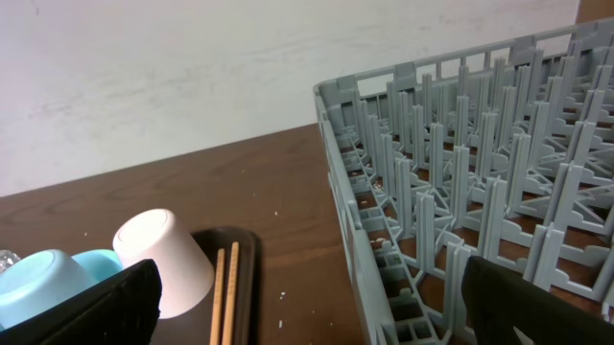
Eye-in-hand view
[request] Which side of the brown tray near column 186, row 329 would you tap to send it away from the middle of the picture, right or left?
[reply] right
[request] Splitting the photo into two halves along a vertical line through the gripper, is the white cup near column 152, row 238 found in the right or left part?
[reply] left
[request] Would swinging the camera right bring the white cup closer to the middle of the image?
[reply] no
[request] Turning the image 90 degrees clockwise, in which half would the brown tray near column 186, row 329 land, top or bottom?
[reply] top
